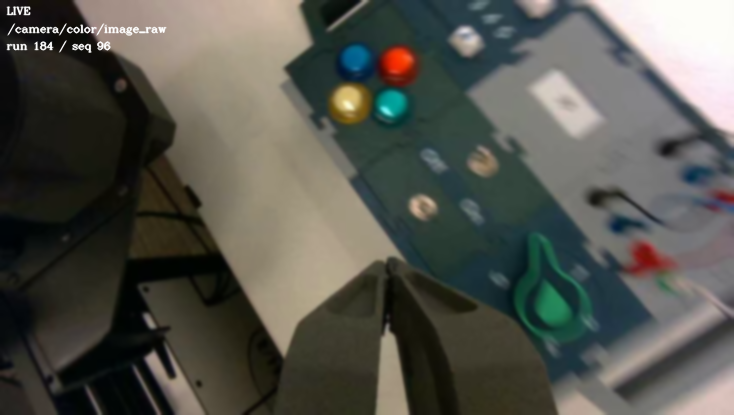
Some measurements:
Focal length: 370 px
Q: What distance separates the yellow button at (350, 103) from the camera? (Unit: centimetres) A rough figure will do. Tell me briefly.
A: The depth is 28 cm.
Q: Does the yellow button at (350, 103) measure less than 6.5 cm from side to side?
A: Yes
